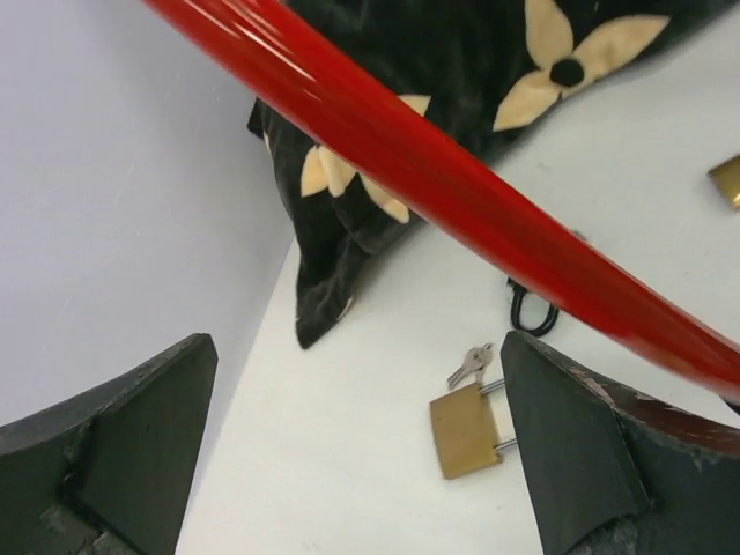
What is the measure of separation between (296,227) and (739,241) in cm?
39.7

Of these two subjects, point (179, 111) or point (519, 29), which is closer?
point (519, 29)

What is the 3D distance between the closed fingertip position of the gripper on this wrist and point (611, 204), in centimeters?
33.8

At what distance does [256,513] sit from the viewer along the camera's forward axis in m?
0.56

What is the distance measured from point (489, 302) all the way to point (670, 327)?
35.8cm

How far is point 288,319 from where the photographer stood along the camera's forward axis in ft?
2.21

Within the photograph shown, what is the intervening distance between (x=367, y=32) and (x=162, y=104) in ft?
1.13

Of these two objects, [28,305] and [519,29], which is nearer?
[519,29]

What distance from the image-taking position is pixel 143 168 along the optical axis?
644mm

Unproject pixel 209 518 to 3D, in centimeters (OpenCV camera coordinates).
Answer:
(-20.0, 30.1, 61.7)

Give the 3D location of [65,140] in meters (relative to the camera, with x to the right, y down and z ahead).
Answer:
(-0.360, -0.162, 0.583)

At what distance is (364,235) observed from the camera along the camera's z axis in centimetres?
52.7

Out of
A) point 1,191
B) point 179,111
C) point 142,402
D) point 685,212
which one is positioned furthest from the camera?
point 179,111

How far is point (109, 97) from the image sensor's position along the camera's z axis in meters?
0.61

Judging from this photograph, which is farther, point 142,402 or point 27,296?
point 27,296

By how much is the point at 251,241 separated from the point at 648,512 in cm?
71.5

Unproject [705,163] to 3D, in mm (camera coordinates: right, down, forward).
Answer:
(248, -84, 369)

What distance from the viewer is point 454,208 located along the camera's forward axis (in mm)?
82

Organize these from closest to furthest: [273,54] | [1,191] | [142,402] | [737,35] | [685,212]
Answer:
[273,54], [142,402], [685,212], [737,35], [1,191]

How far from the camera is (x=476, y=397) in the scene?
41.0 centimetres

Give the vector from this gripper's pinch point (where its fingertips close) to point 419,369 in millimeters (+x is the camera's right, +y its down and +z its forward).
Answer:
(50, 69, 331)

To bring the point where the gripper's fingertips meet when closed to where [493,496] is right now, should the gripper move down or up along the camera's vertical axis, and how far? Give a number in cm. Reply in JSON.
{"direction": "down", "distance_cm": 14.8}

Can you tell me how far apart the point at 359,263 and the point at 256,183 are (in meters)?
0.29

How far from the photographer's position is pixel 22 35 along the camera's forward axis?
21.82 inches

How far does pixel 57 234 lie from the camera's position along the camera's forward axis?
58.0 centimetres

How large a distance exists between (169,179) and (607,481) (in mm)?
678

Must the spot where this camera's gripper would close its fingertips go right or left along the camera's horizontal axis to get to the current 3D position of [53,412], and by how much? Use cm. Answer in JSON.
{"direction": "left", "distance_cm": 5.4}
